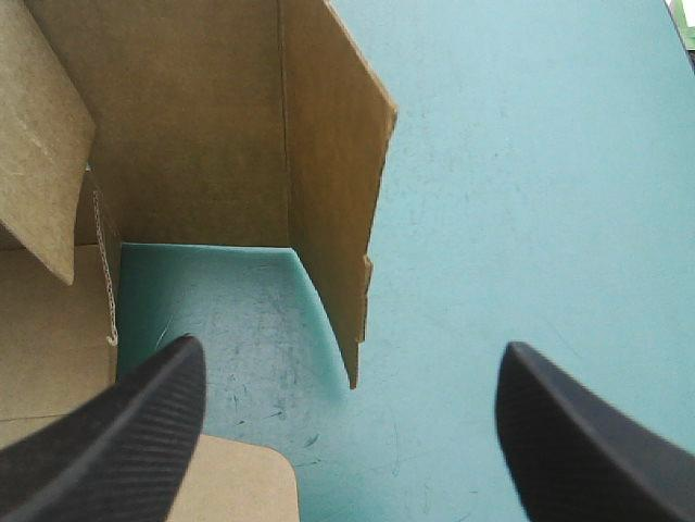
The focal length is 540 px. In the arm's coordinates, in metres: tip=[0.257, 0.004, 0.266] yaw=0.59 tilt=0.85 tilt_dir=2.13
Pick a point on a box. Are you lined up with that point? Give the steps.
Box: pixel (232, 122)
Spot straight below the gripper: (329, 458)
Gap right in the picture ≈ -0.052 m
Gap up in the picture ≈ 0.131 m
Picture right, in the arm's axes = (cos(yaw), sin(yaw)) = (cos(0.59), sin(0.59)) = (0.831, 0.556)
Picture up, in the arm's axes = (-sin(yaw), cos(yaw)) = (-0.556, 0.831)
Move = gap right × picture right + gap up × picture up = -0.052 × (0.831, 0.556) + 0.131 × (-0.556, 0.831) = (-0.116, 0.080) m
Goal = tip + move = (0.257, 0.004) + (-0.116, 0.080) = (0.141, 0.084) m
Length of the move = √((-0.116)² + 0.080²) = 0.141 m
Lined up (within 0.02 m)? 0.141 ≥ 0.02, so no
